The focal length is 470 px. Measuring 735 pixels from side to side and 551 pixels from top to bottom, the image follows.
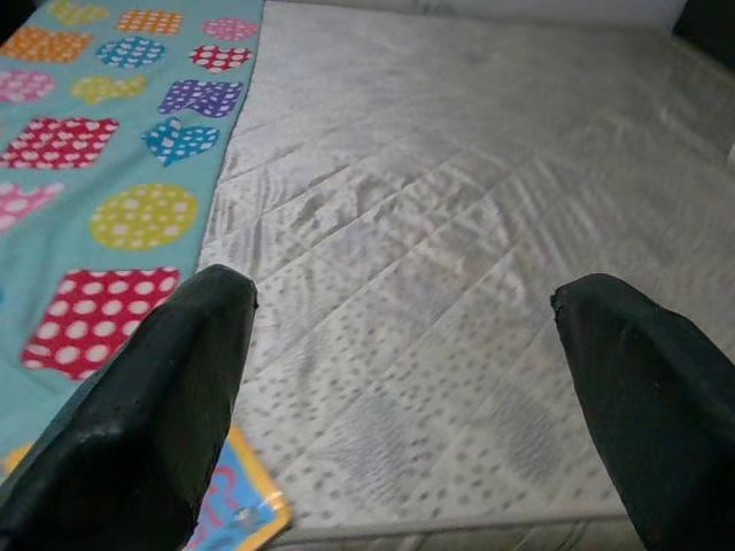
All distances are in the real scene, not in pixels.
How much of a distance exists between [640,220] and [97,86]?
99.9cm

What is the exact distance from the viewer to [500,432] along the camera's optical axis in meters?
0.48

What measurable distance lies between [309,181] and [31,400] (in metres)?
0.46

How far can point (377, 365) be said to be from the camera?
0.52 m

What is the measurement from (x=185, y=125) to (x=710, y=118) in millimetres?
1161

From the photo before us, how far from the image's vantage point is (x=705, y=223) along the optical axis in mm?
781

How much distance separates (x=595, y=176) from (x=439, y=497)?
66.5cm

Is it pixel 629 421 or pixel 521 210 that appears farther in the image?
pixel 521 210

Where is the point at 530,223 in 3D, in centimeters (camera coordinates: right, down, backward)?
(25.2, -7.7, -72.4)

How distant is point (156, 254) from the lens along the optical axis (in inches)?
23.50

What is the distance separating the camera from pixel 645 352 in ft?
0.23

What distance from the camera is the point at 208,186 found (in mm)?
704

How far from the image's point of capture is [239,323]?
90 mm

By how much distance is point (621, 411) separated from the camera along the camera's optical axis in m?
0.08

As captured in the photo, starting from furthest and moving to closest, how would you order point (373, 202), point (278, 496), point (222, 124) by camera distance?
point (222, 124) > point (373, 202) > point (278, 496)

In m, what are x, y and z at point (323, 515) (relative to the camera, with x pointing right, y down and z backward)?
(-0.040, 0.215, -0.410)

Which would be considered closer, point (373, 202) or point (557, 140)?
point (373, 202)

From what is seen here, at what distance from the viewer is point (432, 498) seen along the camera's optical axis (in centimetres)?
42.8

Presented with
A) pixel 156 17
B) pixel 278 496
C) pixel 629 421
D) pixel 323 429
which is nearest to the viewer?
pixel 629 421

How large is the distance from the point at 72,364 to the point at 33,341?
0.06m

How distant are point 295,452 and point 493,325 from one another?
28.0cm

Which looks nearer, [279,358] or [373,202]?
[279,358]

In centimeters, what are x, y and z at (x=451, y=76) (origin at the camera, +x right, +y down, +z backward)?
(19.6, -46.3, -109.0)
